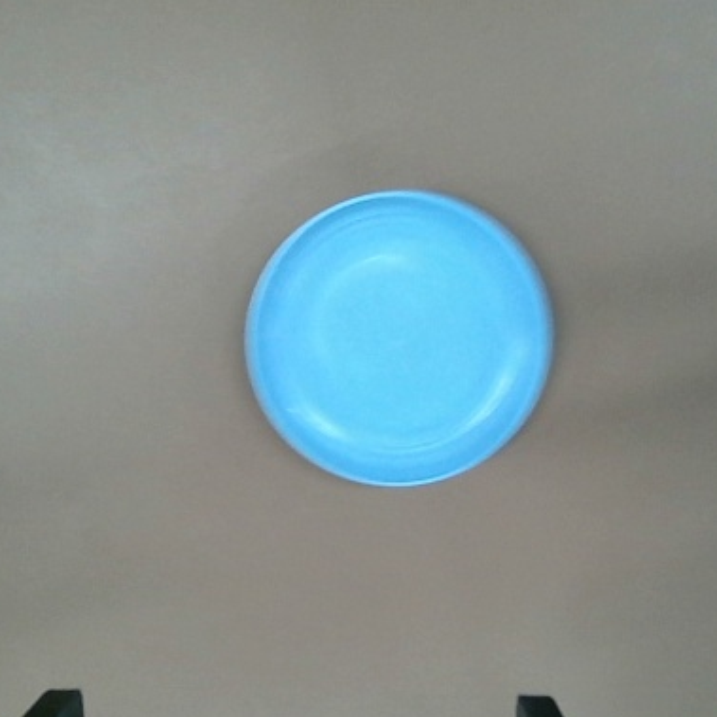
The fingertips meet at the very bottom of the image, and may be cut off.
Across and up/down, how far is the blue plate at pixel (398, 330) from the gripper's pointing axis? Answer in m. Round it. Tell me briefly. It's 0.04 m to the right and 0.10 m up.
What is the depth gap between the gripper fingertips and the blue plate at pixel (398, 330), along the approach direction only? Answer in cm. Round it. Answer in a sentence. Counting only the direction the gripper points, the blue plate at pixel (398, 330) is ahead of the jaw tips by 36 cm.
